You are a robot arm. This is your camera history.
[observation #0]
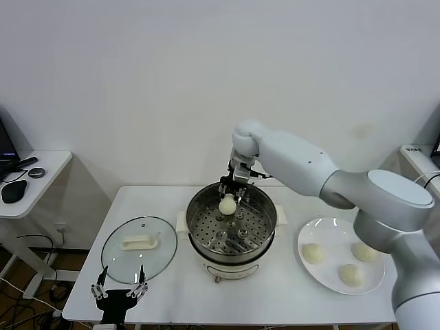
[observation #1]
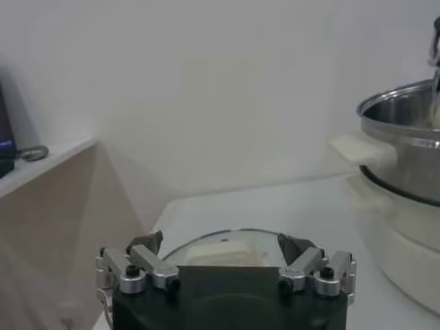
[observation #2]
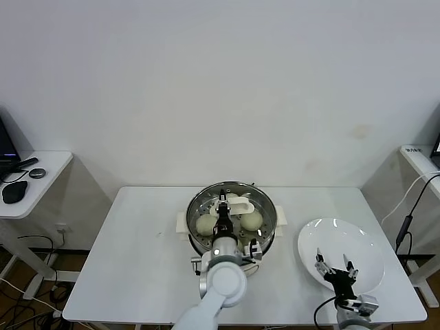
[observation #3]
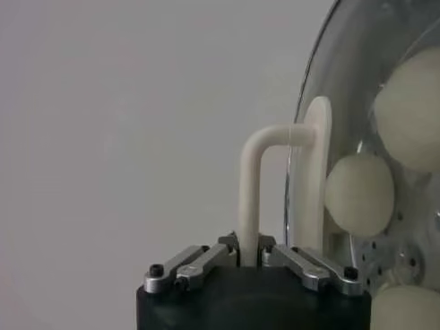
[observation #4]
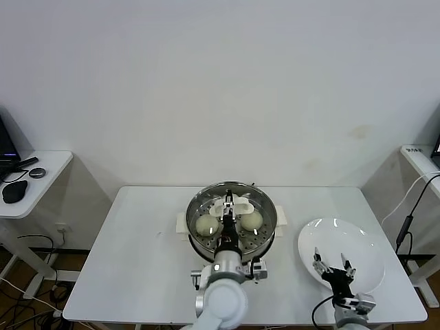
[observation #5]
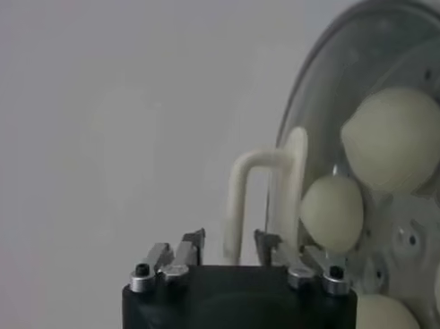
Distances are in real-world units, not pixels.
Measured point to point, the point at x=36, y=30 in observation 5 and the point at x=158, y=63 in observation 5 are 0.221 m apart.
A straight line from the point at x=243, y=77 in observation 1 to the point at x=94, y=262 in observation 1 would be 0.743 m long.
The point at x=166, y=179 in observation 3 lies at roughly 0.520 m from the camera.
